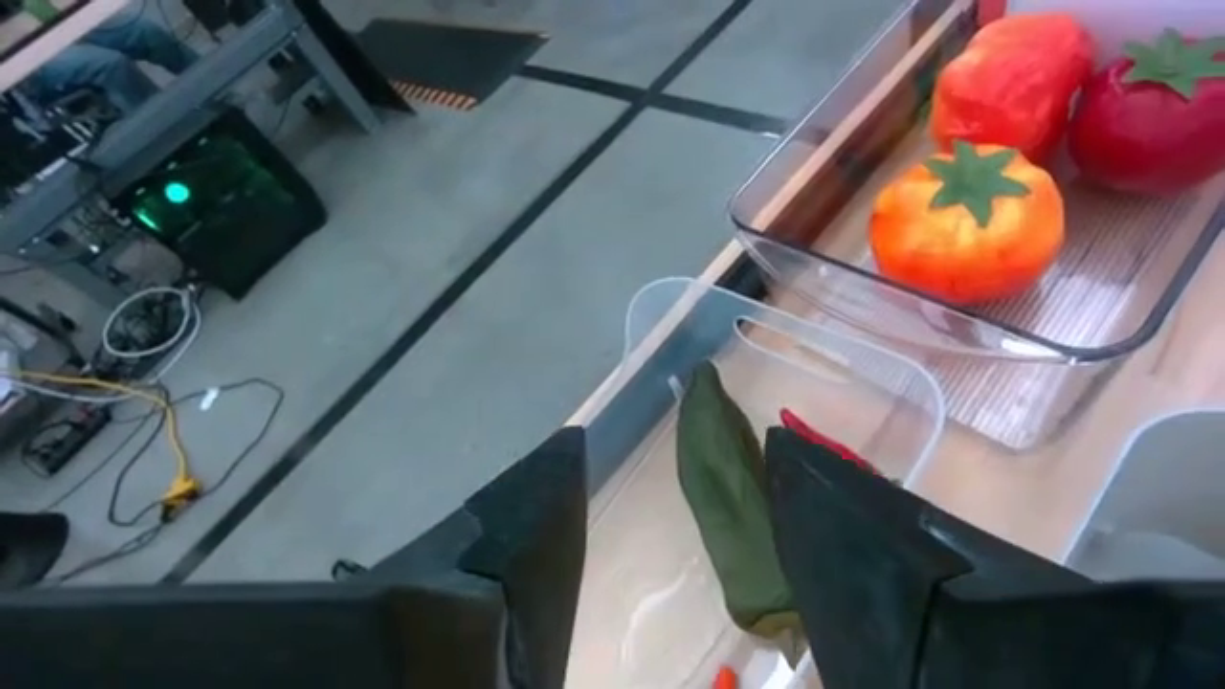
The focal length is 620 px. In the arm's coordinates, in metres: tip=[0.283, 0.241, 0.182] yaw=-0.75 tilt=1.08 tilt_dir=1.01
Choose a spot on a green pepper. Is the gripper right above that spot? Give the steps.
Green pepper: pixel (728, 508)
Where the gripper would land: (802, 688)
Error right in the image: about -0.015 m
Error up in the image: about 0.063 m
Image right, in the arm's axes = (cos(yaw), sin(yaw)) = (cos(-0.75), sin(-0.75)) = (0.732, -0.682)
Image up, in the arm's axes = (-sin(yaw), cos(yaw)) = (0.682, 0.732)
Move = error right * image right + error up * image up = -0.015 * (0.732, -0.682) + 0.063 * (0.682, 0.732) = (0.032, 0.056) m
New position = tip + move = (0.283, 0.241) + (0.032, 0.056) = (0.315, 0.297) m
Distance to move = sqrt(0.032^2 + 0.056^2) = 0.064 m
Lined up (within 0.02 m)? 0.064 >= 0.02, so no
